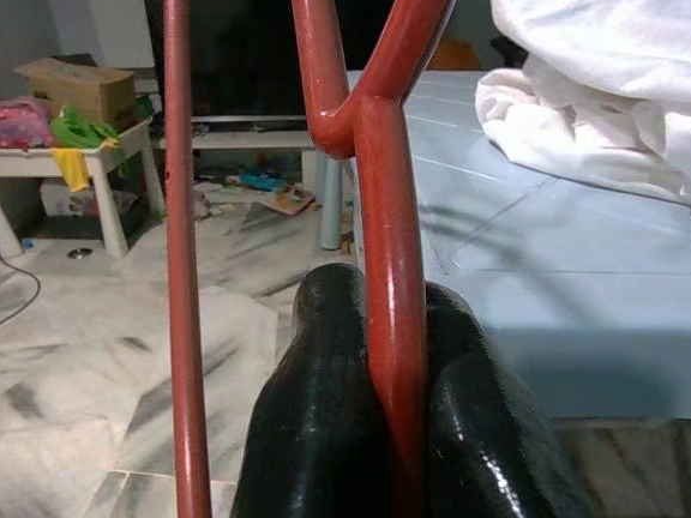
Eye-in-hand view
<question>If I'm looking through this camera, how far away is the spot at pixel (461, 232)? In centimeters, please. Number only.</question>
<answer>21.4</answer>
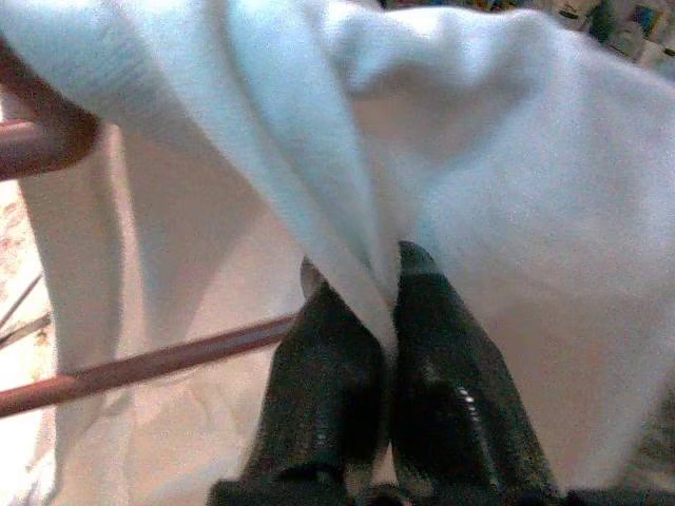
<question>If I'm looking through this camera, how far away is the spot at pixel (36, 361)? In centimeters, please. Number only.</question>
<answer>82.6</answer>
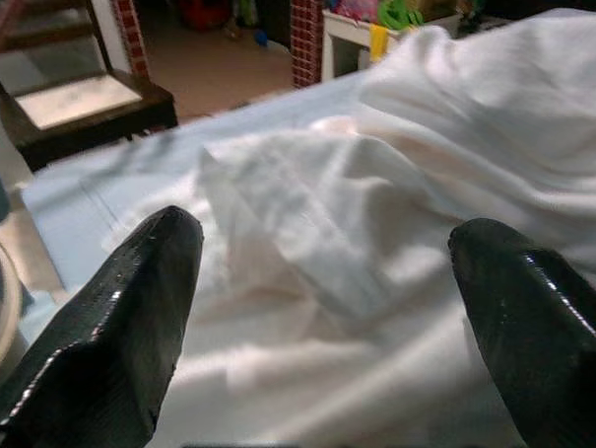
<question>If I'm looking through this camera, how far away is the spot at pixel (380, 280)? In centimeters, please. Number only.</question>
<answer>11.6</answer>
